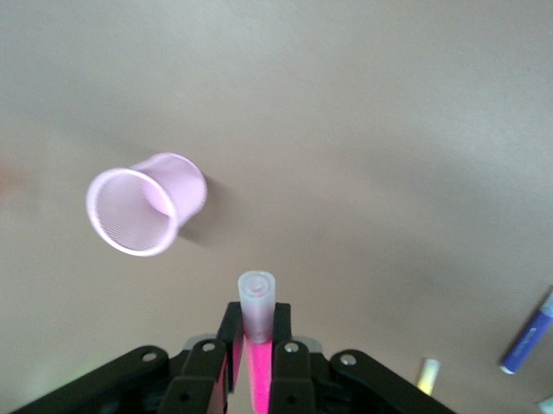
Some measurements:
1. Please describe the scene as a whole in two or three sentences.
A black robotic gripper at the bottom of the view holds a bright pink marker with a translucent cap above a plain greyish surface. A pale pink cup lies on its side to the left. A blue-purple marker and a partly hidden yellow one lie towards the lower right.
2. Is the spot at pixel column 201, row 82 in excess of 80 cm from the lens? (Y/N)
N
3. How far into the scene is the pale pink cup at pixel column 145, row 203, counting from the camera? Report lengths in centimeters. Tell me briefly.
40.9 cm, roughly.
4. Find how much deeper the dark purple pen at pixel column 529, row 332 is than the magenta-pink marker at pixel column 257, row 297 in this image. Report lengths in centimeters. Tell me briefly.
Estimated 27.3 cm.
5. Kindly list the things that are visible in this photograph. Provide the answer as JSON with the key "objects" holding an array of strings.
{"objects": ["black gripper", "pink marker", "pale pink cup", "blue-purple marker", "yellow marker"]}
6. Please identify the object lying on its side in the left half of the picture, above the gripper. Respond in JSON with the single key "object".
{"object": "pale pink cup"}
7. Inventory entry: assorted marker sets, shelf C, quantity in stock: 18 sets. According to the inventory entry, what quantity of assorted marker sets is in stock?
18 sets
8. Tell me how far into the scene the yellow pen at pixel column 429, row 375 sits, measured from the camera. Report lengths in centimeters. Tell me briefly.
45.4 cm or so.
